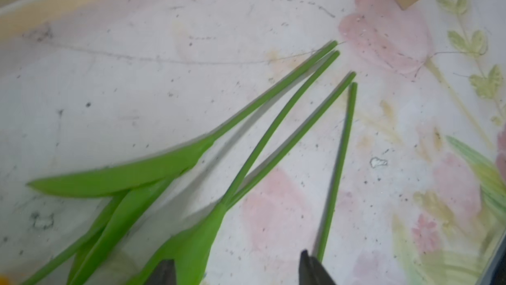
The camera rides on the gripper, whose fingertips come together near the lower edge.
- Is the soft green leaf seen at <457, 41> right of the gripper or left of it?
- right
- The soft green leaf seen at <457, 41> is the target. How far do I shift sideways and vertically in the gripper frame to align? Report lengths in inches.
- 9 inches right, 1 inch up
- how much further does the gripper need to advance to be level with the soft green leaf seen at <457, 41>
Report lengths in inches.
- 9 inches
